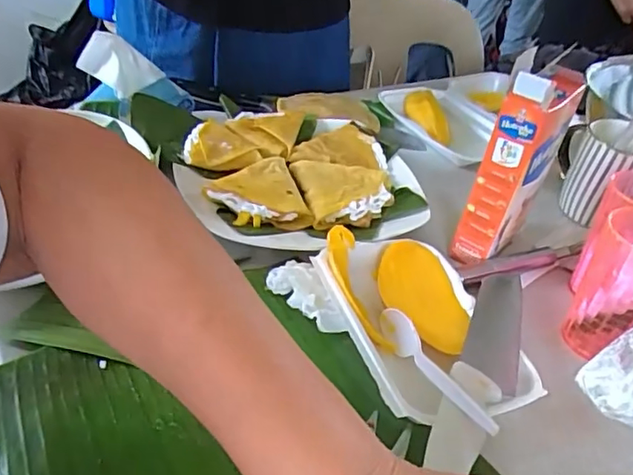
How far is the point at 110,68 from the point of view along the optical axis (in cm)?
57.8

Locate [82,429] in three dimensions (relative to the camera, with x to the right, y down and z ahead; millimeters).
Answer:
(-134, 110, 312)

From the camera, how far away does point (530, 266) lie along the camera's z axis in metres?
0.496

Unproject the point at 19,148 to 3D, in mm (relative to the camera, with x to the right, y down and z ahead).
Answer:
(-128, -38, 242)

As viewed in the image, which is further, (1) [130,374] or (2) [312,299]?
(2) [312,299]

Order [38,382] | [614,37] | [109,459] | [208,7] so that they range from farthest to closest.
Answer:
[614,37], [208,7], [38,382], [109,459]

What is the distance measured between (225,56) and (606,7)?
83.9 centimetres

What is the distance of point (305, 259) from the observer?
46.0 cm

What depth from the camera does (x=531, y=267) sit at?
498 millimetres

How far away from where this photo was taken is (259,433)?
204mm

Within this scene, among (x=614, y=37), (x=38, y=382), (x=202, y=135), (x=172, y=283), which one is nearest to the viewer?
(x=172, y=283)

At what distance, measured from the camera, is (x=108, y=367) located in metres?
0.348

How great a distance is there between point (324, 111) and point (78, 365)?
416mm

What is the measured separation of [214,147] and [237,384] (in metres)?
0.386

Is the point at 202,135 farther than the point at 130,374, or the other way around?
the point at 202,135

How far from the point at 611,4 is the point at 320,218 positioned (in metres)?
0.977

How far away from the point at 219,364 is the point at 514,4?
8.884ft

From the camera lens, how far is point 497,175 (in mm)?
458

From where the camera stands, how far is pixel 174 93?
0.632 meters

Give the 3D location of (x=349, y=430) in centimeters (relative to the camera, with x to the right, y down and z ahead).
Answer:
(1.3, 7.5, 21.3)

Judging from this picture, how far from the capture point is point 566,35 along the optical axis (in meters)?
1.256

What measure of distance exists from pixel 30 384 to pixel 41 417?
26 millimetres

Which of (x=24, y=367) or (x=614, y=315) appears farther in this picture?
(x=614, y=315)
